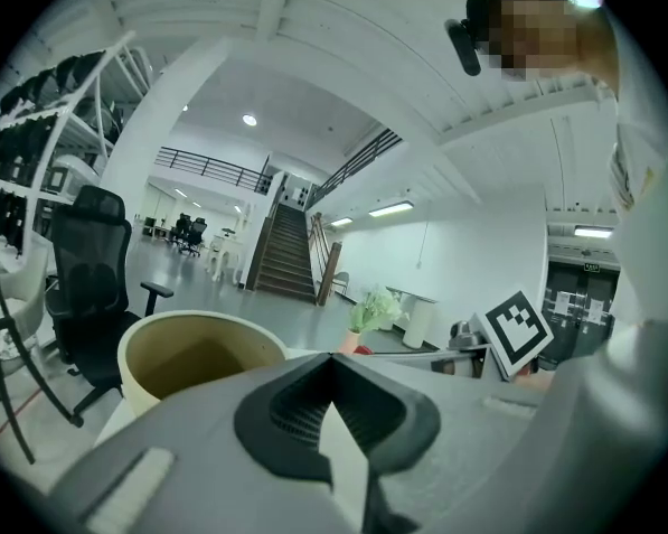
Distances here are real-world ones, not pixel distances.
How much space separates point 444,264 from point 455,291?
45.2 cm

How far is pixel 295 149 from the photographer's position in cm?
488.0

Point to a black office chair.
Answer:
(92, 272)

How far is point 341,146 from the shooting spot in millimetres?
4987

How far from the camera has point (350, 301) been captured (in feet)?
13.295

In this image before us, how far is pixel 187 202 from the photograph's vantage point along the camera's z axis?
411.3 centimetres

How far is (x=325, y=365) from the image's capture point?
9.7cm

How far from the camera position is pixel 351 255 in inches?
174.75

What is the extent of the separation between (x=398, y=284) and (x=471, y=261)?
1.305 meters

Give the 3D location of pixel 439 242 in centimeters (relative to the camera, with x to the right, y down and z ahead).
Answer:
(171.2, -40.4, 250.1)

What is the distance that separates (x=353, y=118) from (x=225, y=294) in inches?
202.60

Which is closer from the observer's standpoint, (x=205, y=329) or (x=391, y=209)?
(x=205, y=329)

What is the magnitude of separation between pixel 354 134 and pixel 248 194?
3.781 metres

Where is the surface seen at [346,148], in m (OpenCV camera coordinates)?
(0.442, -4.016, 5.036)

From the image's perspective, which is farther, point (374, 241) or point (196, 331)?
point (374, 241)

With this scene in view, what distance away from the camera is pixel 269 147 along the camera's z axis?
4797 millimetres

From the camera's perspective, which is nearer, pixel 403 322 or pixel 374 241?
pixel 403 322

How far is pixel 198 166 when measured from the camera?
4.047 meters
